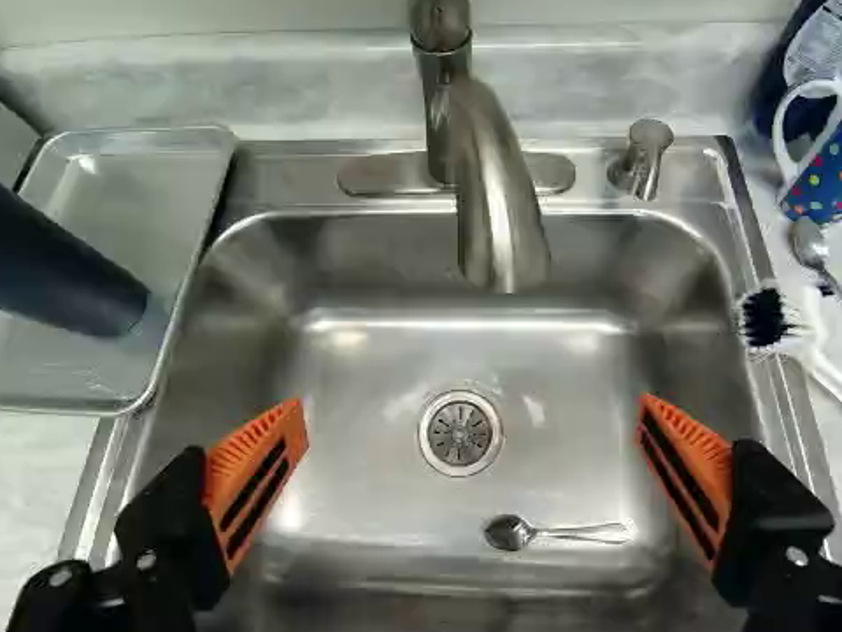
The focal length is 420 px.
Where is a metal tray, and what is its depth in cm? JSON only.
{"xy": [137, 192], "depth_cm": 47.8}
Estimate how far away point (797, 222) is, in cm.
41.2
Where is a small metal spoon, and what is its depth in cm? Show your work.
Pixel: (507, 531)
Edges: (485, 532), (628, 532)
Size in the image = 628 - 485 = 143 px
True size: about 17.1 cm
Depth = focal length * true size / size in the image = 420 * 17.1 / 143 = 50.2 cm
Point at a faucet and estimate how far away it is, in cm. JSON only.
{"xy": [476, 160], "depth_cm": 21.9}
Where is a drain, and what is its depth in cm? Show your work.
Pixel: (460, 425)
Edges: (460, 390), (460, 476)
Size in the image = 476 - 390 = 86 px
True size: about 11.3 cm
Depth = focal length * true size / size in the image = 420 * 11.3 / 86 = 55.2 cm
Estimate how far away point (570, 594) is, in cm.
47.0
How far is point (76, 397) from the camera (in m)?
0.384
